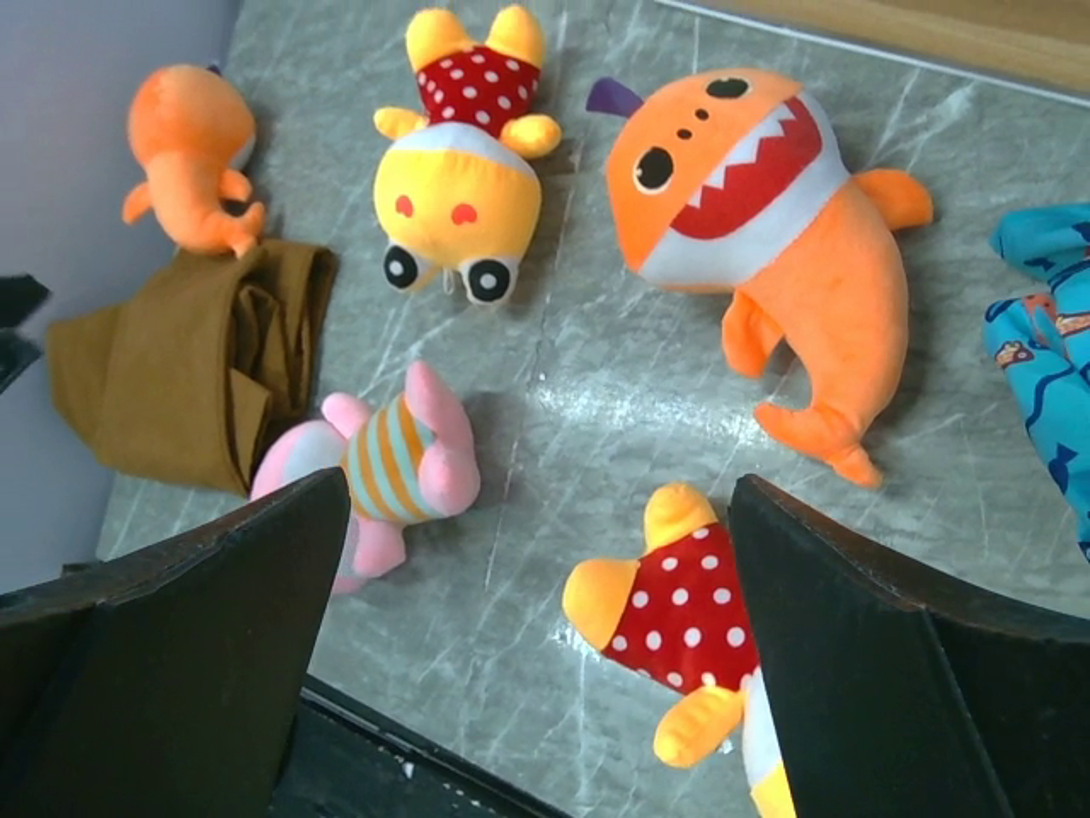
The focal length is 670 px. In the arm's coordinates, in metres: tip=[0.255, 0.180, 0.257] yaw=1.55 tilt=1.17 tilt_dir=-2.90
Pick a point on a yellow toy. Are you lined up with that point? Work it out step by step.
Yellow toy: at (455, 183)
Spot straight below the gripper: (795, 527)
Error right in the image ≈ -0.173 m
Error up in the image ≈ 0.211 m
Image right, in the arm's axes = (cos(yaw), sin(yaw)) = (cos(1.55), sin(1.55)) = (0.021, 1.000)
Image up, in the arm's axes = (-sin(yaw), cos(yaw)) = (-1.000, 0.021)
Move = error right × image right + error up × image up = -0.173 × (0.021, 1.000) + 0.211 × (-1.000, 0.021) = (-0.215, -0.169) m
Target = tip + move = (0.255, 0.180) + (-0.215, -0.169) = (0.040, 0.011) m
Distance to move = √((-0.215)² + (-0.169)²) = 0.273 m
Lined up (within 0.02 m)? 0.273 ≥ 0.02, so no
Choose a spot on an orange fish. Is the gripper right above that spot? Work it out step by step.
Orange fish: at (736, 200)
Spot straight below the gripper: (795, 527)
Error right in the image ≈ 0.004 m
Error up in the image ≈ 0.146 m
Image right, in the arm's axes = (cos(yaw), sin(yaw)) = (cos(1.55), sin(1.55)) = (0.021, 1.000)
Image up, in the arm's axes = (-sin(yaw), cos(yaw)) = (-1.000, 0.021)
Move = error right × image right + error up × image up = 0.004 × (0.021, 1.000) + 0.146 × (-1.000, 0.021) = (-0.146, 0.007) m
Target = tip + move = (0.255, 0.180) + (-0.146, 0.007) = (0.109, 0.187) m
Distance to move = √((-0.146)² + 0.007²) = 0.146 m
Lined up (within 0.02 m)? 0.146 ≥ 0.02, so no
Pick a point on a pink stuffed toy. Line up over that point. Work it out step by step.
Pink stuffed toy: at (406, 459)
Spot straight below the gripper: (795, 527)
Error right in the image ≈ -0.218 m
Error up in the image ≈ 0.042 m
Image right, in the arm's axes = (cos(yaw), sin(yaw)) = (cos(1.55), sin(1.55)) = (0.021, 1.000)
Image up, in the arm's axes = (-sin(yaw), cos(yaw)) = (-1.000, 0.021)
Move = error right × image right + error up × image up = -0.218 × (0.021, 1.000) + 0.042 × (-1.000, 0.021) = (-0.047, -0.217) m
Target = tip + move = (0.255, 0.180) + (-0.047, -0.217) = (0.208, -0.037) m
Distance to move = √((-0.047)² + (-0.217)²) = 0.222 m
Already lined up (within 0.02 m)? 0.222 ≥ 0.02, so no
